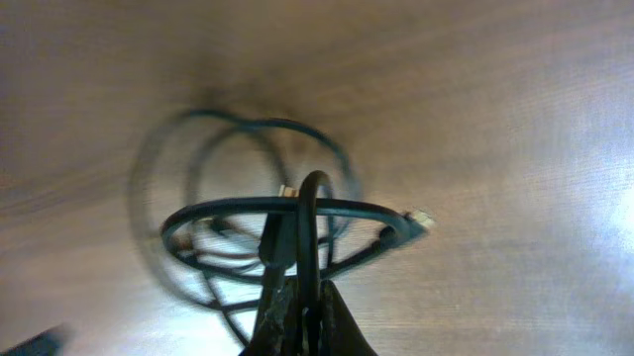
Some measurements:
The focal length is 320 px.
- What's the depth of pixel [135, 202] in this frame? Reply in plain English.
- The image puts pixel [135, 202] at a depth of 31.0 centimetres.
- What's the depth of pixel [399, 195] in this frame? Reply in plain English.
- The image puts pixel [399, 195] at a depth of 22.1 centimetres.
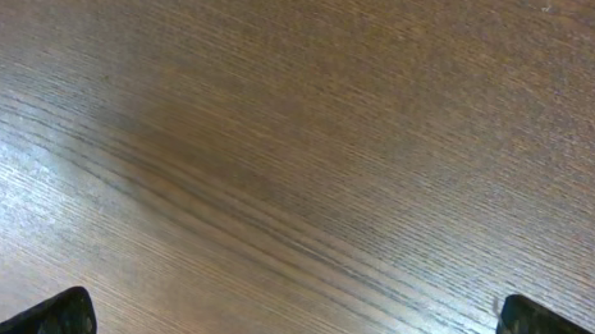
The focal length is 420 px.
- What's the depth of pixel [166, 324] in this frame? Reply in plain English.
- The image puts pixel [166, 324] at a depth of 26.3 centimetres.
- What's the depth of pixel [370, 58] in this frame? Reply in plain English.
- The image puts pixel [370, 58] at a depth of 19.0 centimetres.
